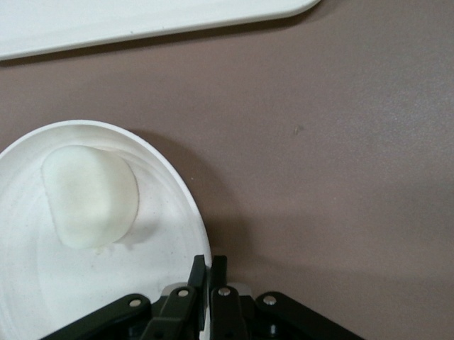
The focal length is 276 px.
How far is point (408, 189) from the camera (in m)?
0.15
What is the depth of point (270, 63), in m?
0.17
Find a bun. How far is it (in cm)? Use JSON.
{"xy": [89, 194], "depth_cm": 15.7}
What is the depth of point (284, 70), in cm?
16.9
